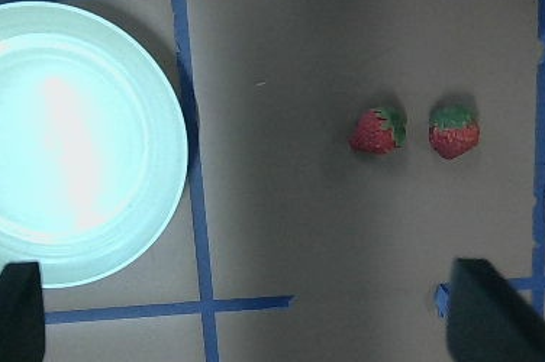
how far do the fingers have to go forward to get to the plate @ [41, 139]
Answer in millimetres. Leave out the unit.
300
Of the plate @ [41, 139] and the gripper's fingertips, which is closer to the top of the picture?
the plate @ [41, 139]
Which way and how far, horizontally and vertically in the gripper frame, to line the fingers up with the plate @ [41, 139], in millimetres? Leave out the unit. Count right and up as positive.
-124, -40
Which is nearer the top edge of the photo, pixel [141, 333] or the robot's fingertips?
the robot's fingertips
